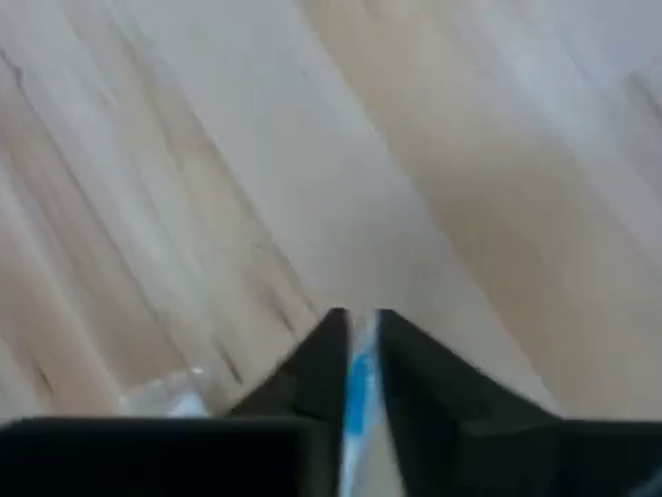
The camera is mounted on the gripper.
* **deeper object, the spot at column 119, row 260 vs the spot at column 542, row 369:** The spot at column 119, row 260
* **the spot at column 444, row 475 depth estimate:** 6.4 centimeters
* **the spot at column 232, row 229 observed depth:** 13.8 centimeters
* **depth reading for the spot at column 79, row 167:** 15.6 centimeters
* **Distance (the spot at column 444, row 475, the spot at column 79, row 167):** 15.3 centimeters
